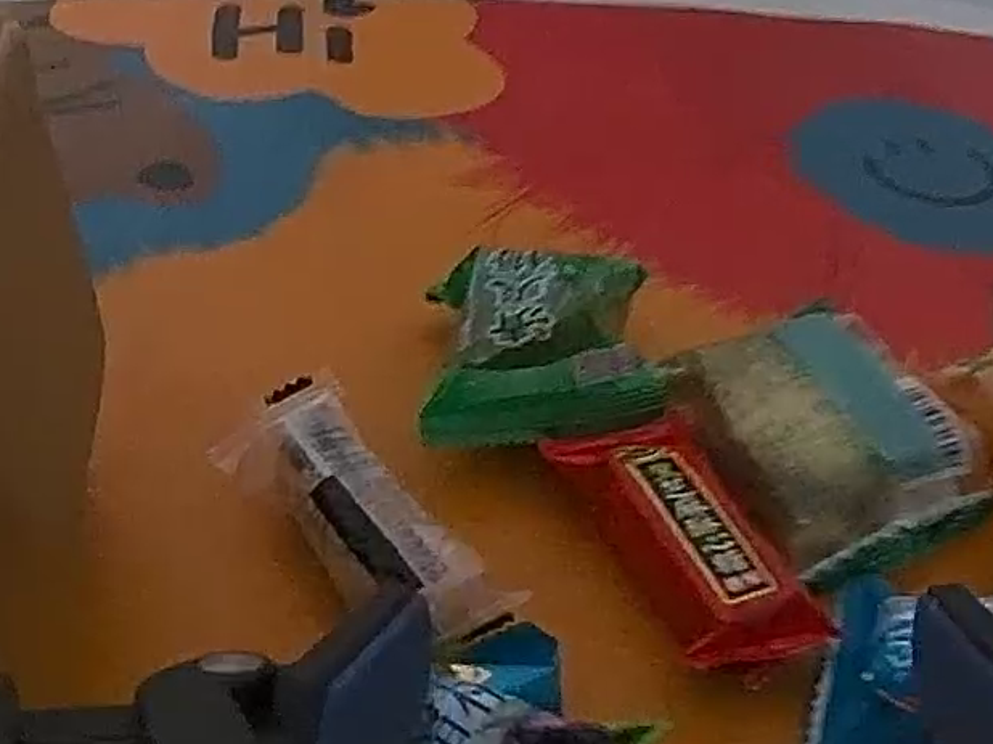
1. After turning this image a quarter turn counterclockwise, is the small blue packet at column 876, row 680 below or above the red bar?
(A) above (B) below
(A)
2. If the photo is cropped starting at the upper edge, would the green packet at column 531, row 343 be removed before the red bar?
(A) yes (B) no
(A)
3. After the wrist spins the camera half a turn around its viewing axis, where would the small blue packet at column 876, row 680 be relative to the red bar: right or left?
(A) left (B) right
(A)
